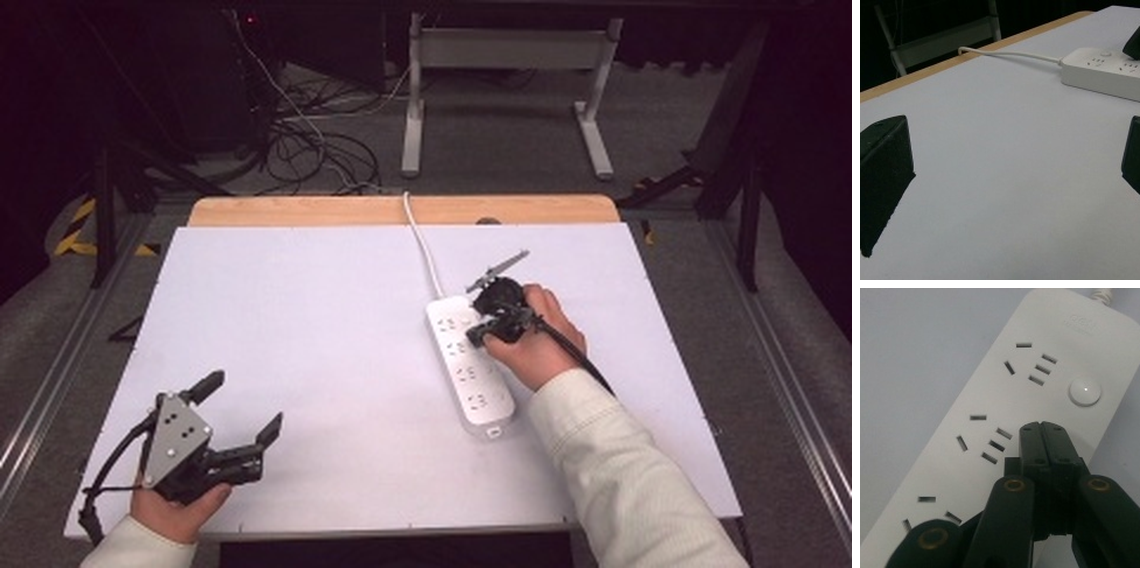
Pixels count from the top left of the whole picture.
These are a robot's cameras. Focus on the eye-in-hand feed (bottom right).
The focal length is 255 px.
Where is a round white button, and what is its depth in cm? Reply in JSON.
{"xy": [1084, 392], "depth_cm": 11.4}
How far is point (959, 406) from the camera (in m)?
0.118
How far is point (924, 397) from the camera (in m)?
0.153
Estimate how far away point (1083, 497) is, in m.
0.065
